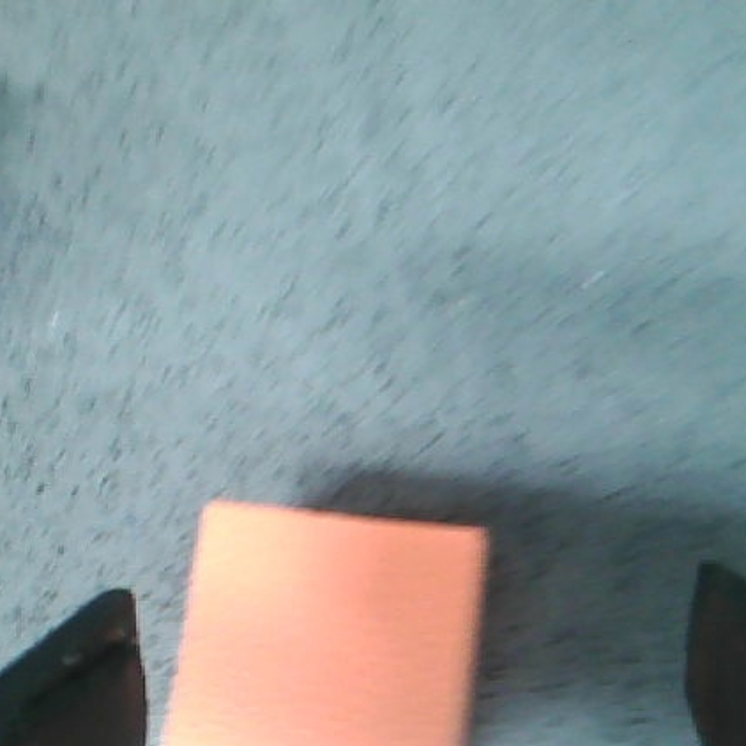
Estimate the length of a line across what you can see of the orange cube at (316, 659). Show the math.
True size ~ 5.8 cm
Edges: (183, 640), (470, 681)
Size in the image = sqrt((470 - 183)**2 + (681 - 640)**2) = 290 px
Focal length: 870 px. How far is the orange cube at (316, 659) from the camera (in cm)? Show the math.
Depth = focal length * true size / size in the image = 870 * 5.8 / 290 = 17.4 cm
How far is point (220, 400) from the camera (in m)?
0.251
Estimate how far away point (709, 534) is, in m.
0.229
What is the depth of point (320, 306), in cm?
25.4
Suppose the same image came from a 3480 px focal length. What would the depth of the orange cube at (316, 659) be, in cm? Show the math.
Depth = focal length * true size / size in the image = 3480 * 5.8 / 290 = 69.6 cm
